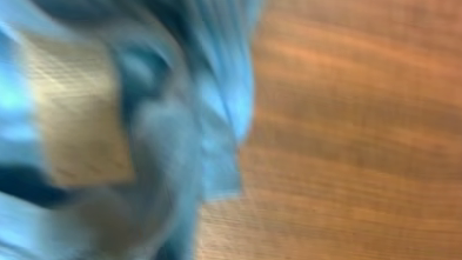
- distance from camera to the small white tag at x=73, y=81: 157 mm
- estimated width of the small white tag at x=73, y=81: 36 mm
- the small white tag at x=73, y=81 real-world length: 61 mm
